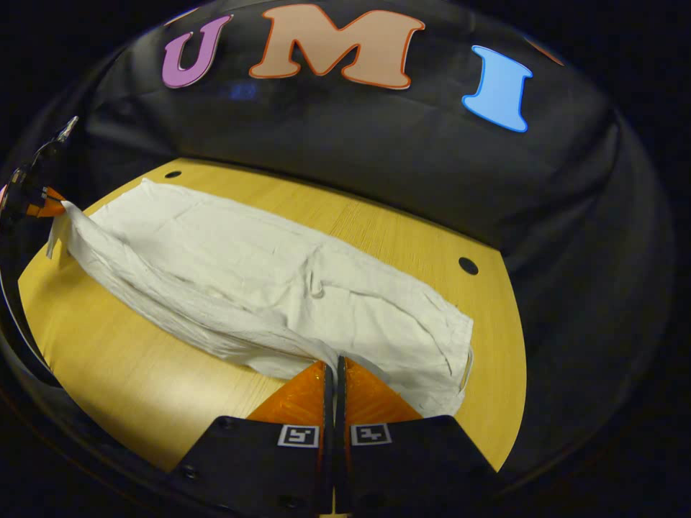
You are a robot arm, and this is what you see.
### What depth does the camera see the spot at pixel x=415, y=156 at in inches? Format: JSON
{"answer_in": 18}

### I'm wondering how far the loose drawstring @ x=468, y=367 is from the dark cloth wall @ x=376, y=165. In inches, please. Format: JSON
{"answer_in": 20}

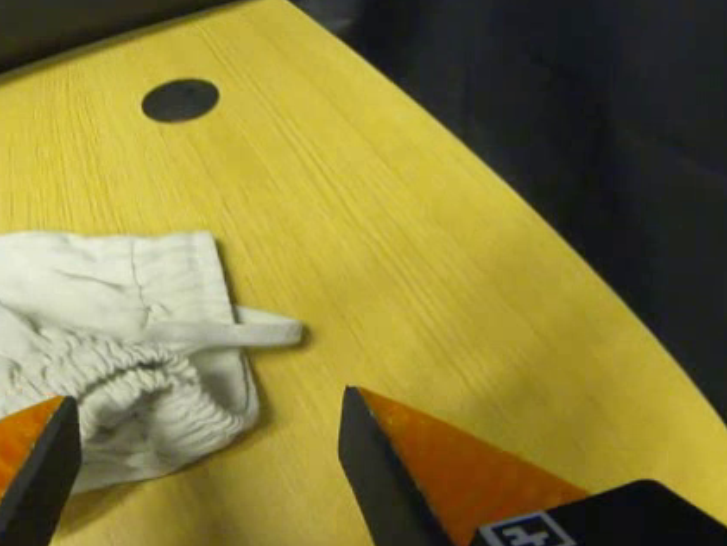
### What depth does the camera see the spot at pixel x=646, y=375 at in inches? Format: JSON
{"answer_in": 10}

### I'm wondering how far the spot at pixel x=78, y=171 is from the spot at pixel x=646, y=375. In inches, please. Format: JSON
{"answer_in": 15}

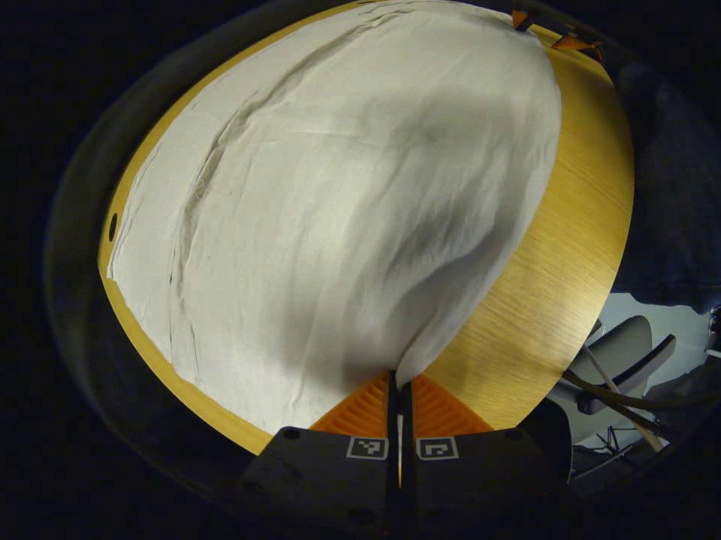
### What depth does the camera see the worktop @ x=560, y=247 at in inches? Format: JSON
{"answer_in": 4}

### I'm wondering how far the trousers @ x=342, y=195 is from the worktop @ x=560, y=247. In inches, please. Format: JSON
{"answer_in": 5}

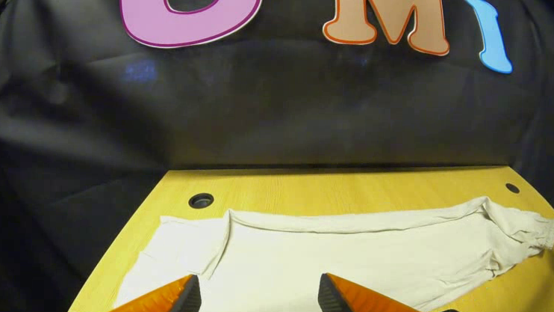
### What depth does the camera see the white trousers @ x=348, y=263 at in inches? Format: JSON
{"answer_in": 12}

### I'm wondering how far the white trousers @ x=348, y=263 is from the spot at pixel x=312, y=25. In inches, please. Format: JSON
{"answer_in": 18}

